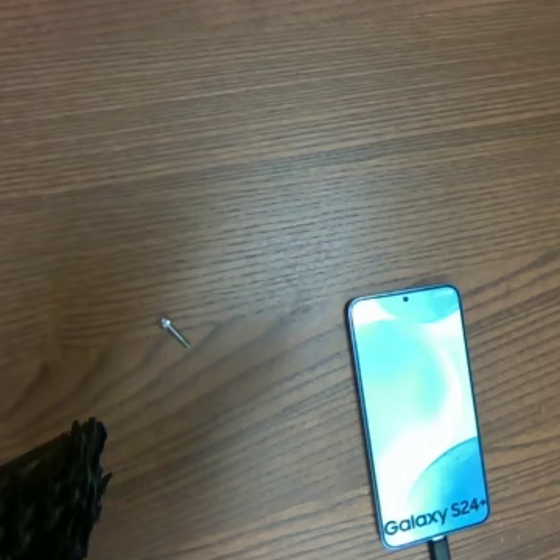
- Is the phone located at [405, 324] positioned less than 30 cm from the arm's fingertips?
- Yes.
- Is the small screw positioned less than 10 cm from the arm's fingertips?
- No.
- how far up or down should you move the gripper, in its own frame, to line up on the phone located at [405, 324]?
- Down by 9.1 cm.
